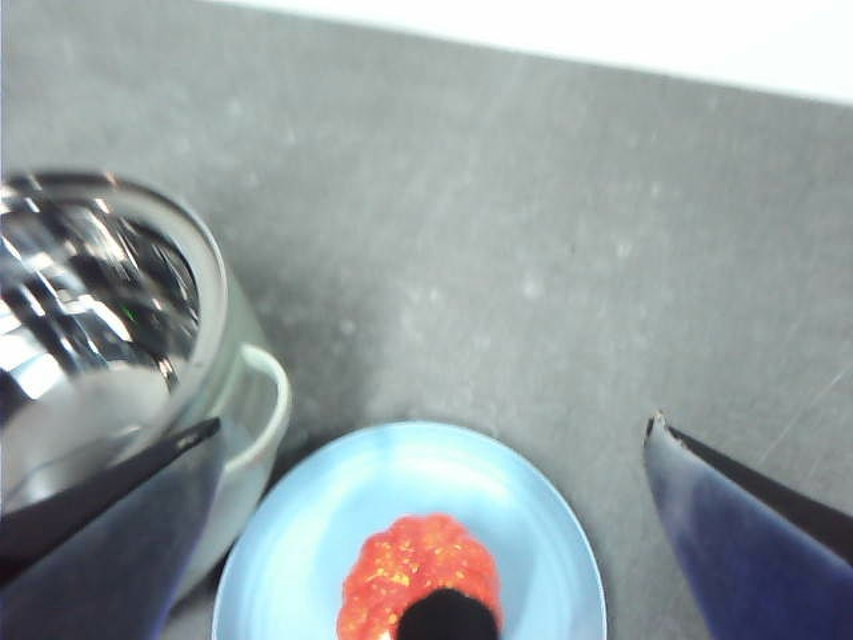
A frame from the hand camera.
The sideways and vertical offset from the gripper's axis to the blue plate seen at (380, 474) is 1.4 in left and 5.9 in down.
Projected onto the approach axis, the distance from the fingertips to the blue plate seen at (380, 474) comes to 7.6 in.
